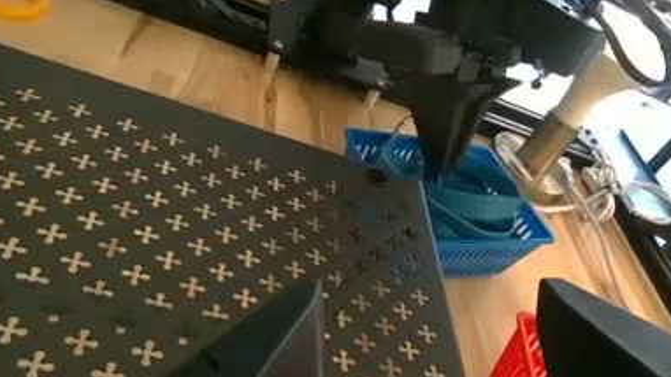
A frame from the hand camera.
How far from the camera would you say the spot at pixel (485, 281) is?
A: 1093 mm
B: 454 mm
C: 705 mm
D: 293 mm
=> B: 454 mm
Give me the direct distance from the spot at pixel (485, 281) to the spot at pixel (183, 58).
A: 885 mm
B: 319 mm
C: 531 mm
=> B: 319 mm
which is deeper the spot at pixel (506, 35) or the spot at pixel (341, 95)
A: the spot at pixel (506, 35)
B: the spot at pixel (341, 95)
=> B: the spot at pixel (341, 95)
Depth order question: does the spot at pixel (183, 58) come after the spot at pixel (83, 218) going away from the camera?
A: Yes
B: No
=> A: Yes
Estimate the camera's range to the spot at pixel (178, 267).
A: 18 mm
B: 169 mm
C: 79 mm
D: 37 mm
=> B: 169 mm
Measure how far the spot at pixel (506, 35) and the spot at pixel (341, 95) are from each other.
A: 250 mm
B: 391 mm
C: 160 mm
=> A: 250 mm
